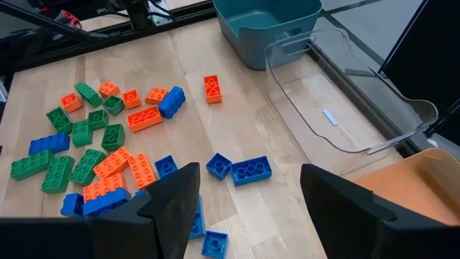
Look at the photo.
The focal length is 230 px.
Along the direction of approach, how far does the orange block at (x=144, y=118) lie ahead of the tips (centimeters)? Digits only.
34.6
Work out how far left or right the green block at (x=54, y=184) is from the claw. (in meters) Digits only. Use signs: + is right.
-0.309
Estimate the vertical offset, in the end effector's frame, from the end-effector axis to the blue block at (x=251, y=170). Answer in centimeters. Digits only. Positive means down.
14.4
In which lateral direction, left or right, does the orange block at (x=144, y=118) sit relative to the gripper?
left
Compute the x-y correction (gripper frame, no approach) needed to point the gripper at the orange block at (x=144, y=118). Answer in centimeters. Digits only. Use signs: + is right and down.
[-18.3, 8.3]
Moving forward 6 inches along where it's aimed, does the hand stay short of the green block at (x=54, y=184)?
yes
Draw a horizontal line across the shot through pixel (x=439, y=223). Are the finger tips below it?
no
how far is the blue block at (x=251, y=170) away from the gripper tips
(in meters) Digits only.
0.290
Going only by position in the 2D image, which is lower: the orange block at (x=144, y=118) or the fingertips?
the fingertips
